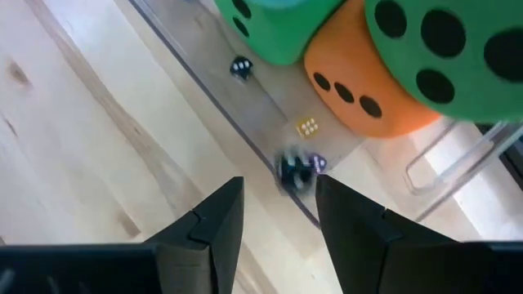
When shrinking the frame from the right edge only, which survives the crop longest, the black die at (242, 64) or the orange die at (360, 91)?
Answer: The black die.
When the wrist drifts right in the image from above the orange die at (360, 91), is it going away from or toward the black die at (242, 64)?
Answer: Away from.
